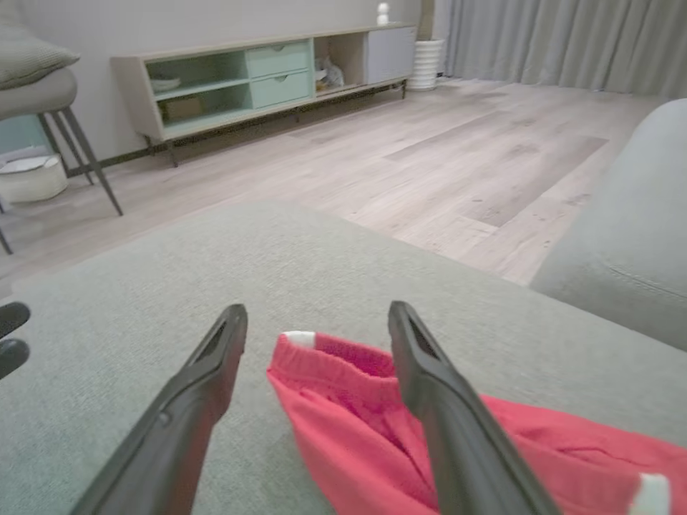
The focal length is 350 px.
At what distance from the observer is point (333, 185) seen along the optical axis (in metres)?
1.517

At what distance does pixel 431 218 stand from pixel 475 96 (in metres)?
2.117

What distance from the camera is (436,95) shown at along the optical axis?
9.789 feet

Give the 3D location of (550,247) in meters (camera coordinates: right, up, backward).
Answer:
(0.597, 0.028, -1.070)

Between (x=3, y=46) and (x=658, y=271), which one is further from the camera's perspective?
(x=3, y=46)

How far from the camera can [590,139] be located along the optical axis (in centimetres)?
189.9

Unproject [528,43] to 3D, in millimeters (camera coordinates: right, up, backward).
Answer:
(1543, 1793, -3168)

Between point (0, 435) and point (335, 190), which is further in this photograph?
point (335, 190)

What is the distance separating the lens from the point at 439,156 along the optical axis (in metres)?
1.768

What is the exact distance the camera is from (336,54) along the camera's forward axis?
2.578m

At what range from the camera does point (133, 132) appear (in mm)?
1895

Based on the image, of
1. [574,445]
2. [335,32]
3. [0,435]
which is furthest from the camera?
[335,32]

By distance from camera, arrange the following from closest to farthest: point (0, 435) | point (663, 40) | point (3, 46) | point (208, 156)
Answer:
1. point (0, 435)
2. point (3, 46)
3. point (208, 156)
4. point (663, 40)

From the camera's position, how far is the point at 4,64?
3.202 feet

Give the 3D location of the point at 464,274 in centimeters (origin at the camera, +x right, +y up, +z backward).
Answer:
(11.7, -1.7, -35.2)

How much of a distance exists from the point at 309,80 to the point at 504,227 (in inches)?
61.83

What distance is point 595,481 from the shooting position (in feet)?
0.397

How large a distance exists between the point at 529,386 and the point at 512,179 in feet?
4.760

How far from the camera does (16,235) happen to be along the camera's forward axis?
124.8cm

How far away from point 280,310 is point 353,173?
1397mm

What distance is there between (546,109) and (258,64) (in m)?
1.851

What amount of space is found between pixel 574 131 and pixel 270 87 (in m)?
1.683
